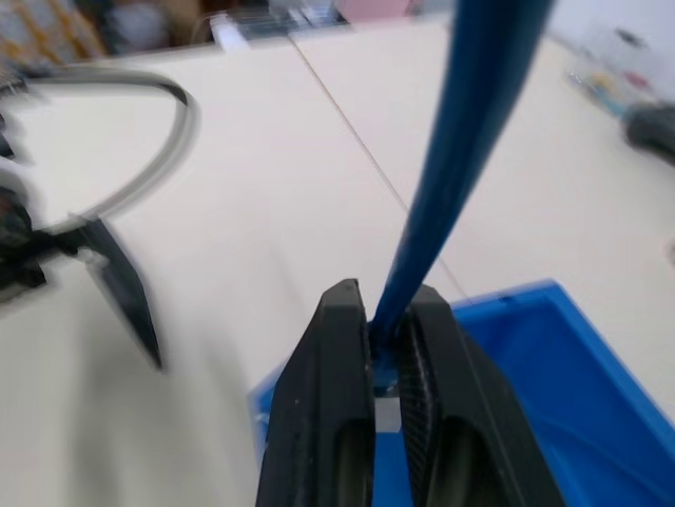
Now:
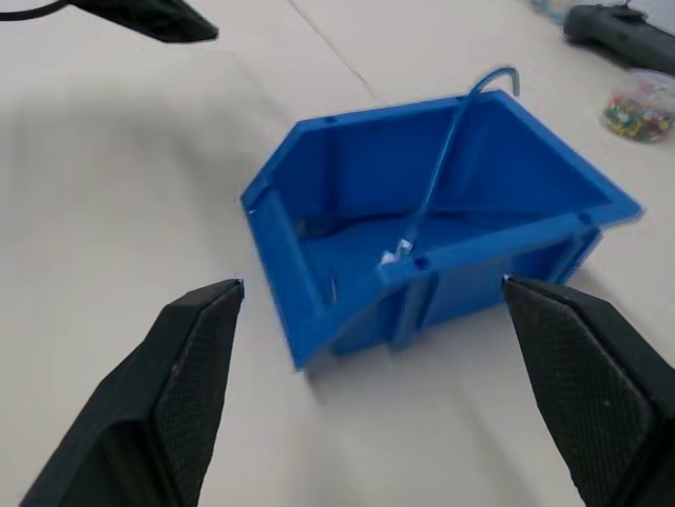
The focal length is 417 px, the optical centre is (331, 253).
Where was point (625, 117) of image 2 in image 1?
out of view
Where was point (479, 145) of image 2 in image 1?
[533, 341]
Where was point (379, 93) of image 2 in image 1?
hidden
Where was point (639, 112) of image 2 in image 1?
out of view
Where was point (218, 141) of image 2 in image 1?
[252, 273]
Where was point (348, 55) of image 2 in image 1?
[391, 161]
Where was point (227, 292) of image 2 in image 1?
on the gripper
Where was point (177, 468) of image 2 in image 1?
on the gripper
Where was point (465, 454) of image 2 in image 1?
out of view
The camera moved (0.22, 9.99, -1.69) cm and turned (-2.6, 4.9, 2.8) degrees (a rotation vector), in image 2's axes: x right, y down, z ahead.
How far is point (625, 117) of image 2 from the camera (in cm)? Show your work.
In image 1: out of view, so can't triangulate
Depth: about 38.5 cm
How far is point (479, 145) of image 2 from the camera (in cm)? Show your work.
In image 1: (533, 341)
Lens distortion: small
With the camera's turn undone = (533, 341) rotated by (2.6, -4.9, -2.8) degrees = (493, 310)
Shift in y = 310 - 145 = 165 px
Pixels from centre = 310 - 253 = 57 px
Depth = (focal length * move down - pixels from centre * move ahead) / shift = (417 * 9.99 - 57 * (-1.69)) / 165 = (4165.83 - (-96.33)) / 165 = 4262.16 / 165 = 25.8 cm
